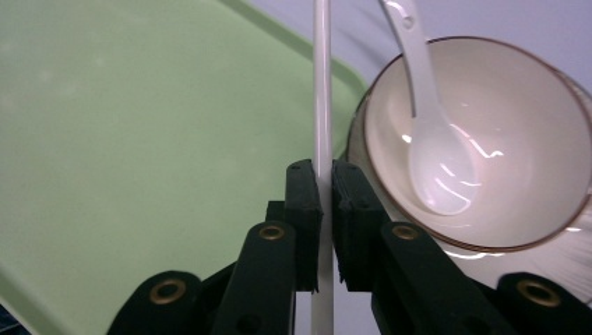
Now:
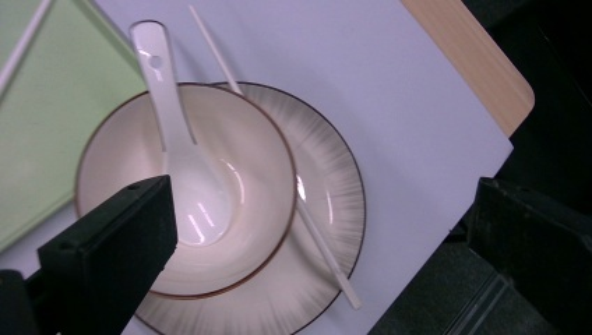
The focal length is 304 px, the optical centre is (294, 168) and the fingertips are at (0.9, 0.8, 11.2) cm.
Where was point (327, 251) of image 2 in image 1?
out of view
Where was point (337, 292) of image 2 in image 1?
out of view
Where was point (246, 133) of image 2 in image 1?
[487, 91]
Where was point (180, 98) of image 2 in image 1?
[430, 56]
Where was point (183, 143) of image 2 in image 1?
[431, 104]
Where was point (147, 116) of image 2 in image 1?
[399, 81]
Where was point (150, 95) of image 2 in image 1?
[404, 58]
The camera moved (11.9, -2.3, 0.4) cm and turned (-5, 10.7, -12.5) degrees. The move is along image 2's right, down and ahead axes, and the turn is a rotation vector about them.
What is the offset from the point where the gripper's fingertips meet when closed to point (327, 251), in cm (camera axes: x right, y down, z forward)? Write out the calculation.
In image 1: out of view, so can't triangulate
Depth: about 22.0 cm
Right of the camera = (x - centre x) * depth / focal length = (327 - 294) * 22.0 / 304 = 2.4 cm
Down from the camera = (y - centre y) * depth / focal length = (251 - 168) * 22.0 / 304 = 6.0 cm
From the fingertips = (right, down, depth) - fingertips = (2.4, 6.0, 22.0) - (0.9, 0.8, 11.2) = (1.5, 5.2, 10.8) cm
Is that point where the fingertips would close? no
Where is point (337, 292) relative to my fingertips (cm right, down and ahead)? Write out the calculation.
In image 1: out of view, so can't triangulate
Depth: about 21.8 cm
Right of the camera = (x - centre x) * depth / focal length = (337 - 294) * 21.8 / 304 = 3.1 cm
Down from the camera = (y - centre y) * depth / focal length = (292 - 168) * 21.8 / 304 = 8.9 cm
From the fingertips = (right, down, depth) - fingertips = (3.1, 8.9, 21.8) - (0.9, 0.8, 11.2) = (2.2, 8.1, 10.6) cm
Is that point where the fingertips would close? no
